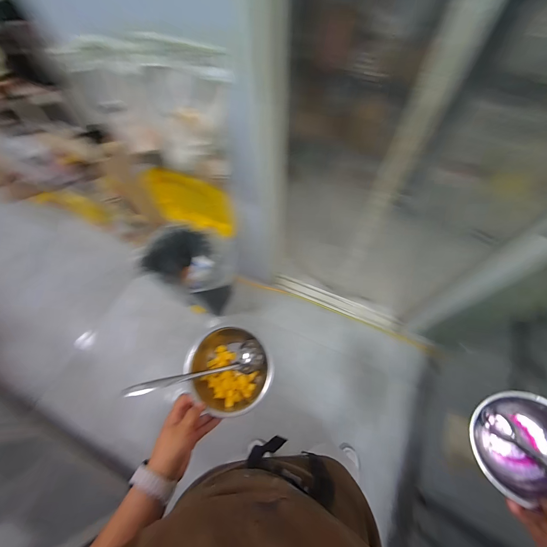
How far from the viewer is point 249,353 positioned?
525 mm

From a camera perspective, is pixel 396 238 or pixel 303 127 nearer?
pixel 396 238

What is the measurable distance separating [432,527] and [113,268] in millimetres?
2428

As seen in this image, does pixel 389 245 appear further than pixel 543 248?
Yes

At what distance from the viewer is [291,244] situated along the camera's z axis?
136.8 centimetres

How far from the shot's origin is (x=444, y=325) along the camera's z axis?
3.359ft

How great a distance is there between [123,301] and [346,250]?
1.165 metres

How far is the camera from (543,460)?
41.1 centimetres

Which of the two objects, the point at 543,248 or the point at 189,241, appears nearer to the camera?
the point at 543,248

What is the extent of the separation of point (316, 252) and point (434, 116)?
0.776 m

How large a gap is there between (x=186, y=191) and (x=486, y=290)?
1174 millimetres

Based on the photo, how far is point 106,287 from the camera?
6.900ft

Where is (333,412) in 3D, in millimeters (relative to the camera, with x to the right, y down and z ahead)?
(283, 649, 1202)

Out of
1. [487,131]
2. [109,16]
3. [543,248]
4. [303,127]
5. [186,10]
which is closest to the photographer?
[543,248]

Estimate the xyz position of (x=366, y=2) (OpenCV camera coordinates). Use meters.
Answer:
(0.381, -1.106, 1.050)

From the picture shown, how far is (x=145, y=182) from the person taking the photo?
3.483 ft

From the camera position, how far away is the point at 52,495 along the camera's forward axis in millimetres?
935

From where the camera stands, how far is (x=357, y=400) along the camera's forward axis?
123.6cm

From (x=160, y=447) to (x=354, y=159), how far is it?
1.236 metres

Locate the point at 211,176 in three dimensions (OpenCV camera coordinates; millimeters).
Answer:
(-191, -298, 792)

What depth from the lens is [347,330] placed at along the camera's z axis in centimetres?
130.6

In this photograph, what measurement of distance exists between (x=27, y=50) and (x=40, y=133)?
0.511 meters

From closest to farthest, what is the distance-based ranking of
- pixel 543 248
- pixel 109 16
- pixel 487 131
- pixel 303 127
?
pixel 543 248 → pixel 487 131 → pixel 109 16 → pixel 303 127
